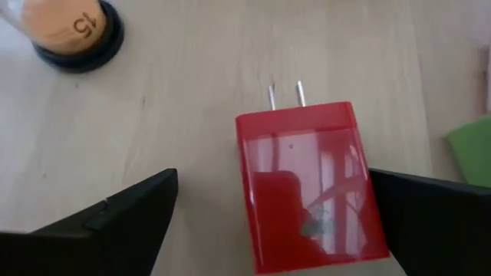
The remaining forward travel before the fingers are even with the orange hourglass at [73, 31] is 2.8 centimetres.
To bring the tool in line with the orange hourglass at [73, 31], nudge it left.
